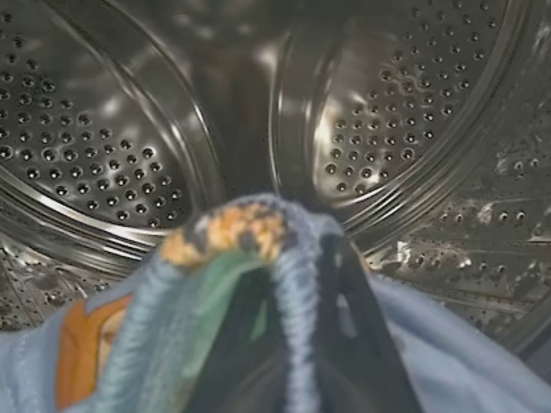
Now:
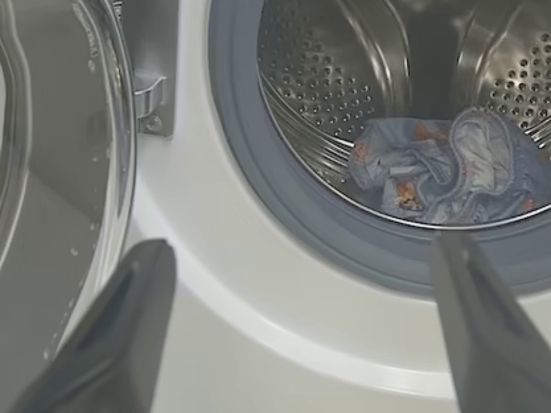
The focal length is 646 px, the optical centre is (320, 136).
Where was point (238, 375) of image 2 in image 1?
out of view
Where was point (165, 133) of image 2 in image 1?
out of view
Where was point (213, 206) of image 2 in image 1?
out of view
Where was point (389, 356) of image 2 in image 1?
out of view
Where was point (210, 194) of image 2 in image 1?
out of view
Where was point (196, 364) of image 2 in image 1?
out of view
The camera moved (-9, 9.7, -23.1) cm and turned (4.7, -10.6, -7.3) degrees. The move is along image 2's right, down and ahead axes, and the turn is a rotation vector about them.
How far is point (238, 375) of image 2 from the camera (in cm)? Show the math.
Same point in image 1: out of view, so can't triangulate
Estimated depth ≈ 46.0 cm
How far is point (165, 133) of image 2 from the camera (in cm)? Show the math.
Same point in image 1: out of view, so can't triangulate
Estimated depth ≈ 39.6 cm
